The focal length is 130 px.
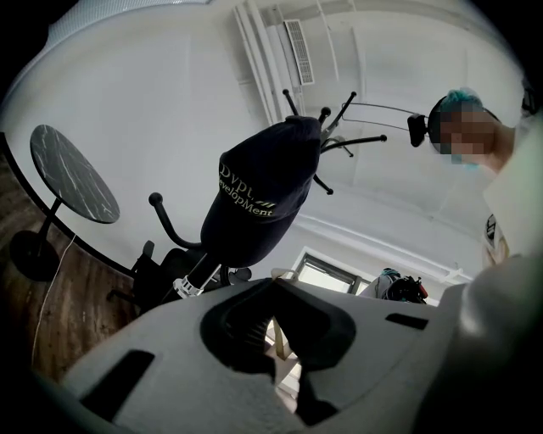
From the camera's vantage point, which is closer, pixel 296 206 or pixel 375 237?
pixel 296 206

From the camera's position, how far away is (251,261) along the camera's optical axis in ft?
0.591

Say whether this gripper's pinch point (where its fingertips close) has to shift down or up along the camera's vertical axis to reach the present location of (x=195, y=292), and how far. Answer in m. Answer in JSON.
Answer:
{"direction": "down", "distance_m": 0.066}

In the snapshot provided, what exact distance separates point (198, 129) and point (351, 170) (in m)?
2.441

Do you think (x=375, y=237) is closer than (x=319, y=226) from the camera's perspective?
Yes

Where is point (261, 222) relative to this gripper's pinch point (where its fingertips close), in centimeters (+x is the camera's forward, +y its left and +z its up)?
(4.1, 2.0, 4.6)

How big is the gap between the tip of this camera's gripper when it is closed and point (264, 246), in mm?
70

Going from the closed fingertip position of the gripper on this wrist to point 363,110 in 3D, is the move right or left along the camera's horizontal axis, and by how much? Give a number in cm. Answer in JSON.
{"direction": "right", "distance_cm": 100.0}

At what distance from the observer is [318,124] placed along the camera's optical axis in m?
0.162

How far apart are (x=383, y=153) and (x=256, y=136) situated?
93.42 inches

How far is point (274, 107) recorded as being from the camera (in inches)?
59.06

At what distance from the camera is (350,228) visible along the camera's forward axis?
1.411 metres

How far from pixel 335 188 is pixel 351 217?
0.735 metres

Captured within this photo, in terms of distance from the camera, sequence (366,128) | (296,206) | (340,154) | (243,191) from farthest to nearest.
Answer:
(340,154), (366,128), (296,206), (243,191)

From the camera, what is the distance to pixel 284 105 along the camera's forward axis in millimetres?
1430

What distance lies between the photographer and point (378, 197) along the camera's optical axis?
6.508 feet

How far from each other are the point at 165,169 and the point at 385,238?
2.461 m

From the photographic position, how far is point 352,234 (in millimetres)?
1382

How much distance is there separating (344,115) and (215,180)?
5.851 feet

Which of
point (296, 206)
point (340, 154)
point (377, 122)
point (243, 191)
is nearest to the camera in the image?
point (243, 191)

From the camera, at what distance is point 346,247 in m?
1.747

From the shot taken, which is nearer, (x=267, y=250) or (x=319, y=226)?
(x=267, y=250)

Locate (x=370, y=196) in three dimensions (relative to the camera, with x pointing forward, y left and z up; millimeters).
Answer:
(2058, -1864, 378)

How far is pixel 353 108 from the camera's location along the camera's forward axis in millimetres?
1026

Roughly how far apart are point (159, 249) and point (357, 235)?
2322 millimetres

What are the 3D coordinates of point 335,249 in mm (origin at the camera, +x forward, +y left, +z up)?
(1786, -965, -508)

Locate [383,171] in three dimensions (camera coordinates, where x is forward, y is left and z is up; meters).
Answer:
(1.645, -1.824, 0.732)
